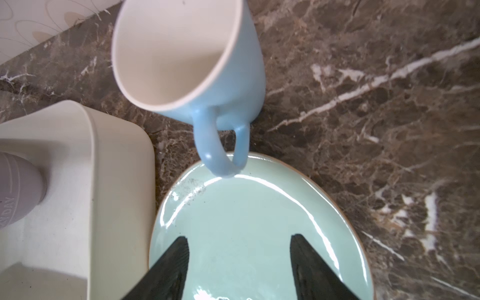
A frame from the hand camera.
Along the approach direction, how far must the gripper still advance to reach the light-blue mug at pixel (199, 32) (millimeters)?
89 millimeters
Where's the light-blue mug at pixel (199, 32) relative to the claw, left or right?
Left
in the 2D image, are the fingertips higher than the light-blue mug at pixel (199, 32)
No
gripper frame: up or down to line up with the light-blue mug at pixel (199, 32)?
Up
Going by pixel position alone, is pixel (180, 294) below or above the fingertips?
Below
